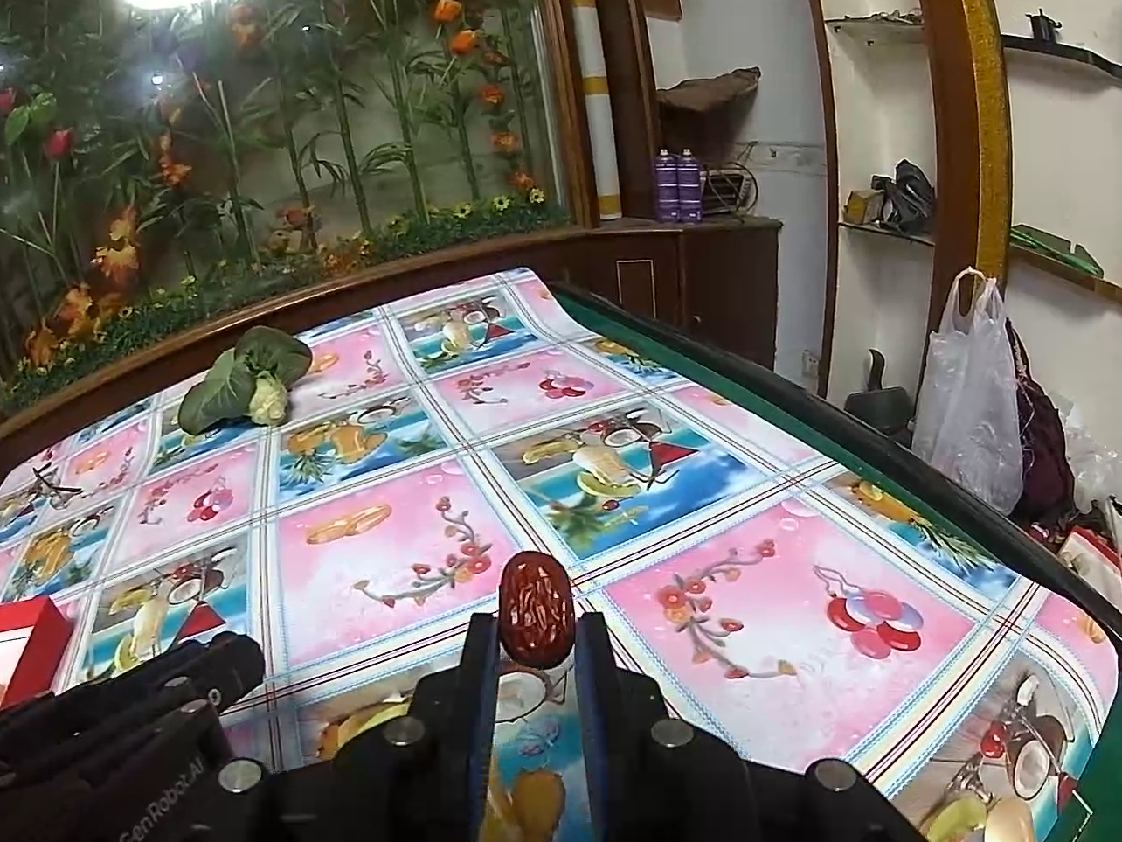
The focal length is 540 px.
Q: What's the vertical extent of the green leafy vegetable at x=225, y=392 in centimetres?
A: It stands 5.6 cm high.
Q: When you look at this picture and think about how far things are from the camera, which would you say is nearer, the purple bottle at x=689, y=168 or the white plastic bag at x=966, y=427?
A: The white plastic bag is nearer the lens.
